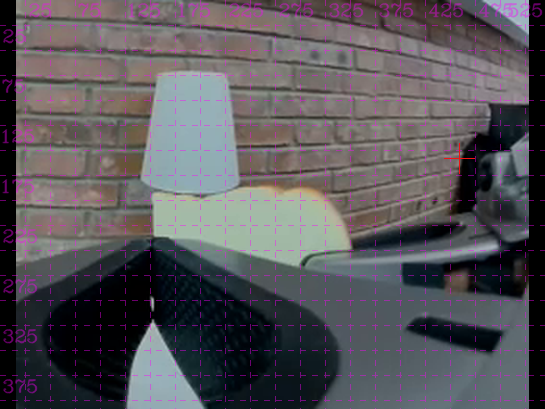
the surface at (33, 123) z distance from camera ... 35.3 centimeters
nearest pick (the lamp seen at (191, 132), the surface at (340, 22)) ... the lamp seen at (191, 132)
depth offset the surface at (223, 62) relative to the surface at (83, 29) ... 15.6 centimeters
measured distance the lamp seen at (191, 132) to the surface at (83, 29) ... 27.1 centimeters
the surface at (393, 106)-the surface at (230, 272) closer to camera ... the surface at (230, 272)
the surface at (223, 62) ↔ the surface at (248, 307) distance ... 51.9 centimeters
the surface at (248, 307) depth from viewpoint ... 7.8 centimeters
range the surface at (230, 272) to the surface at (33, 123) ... 47.4 centimeters
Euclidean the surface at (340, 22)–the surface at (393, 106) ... 28.1 centimeters
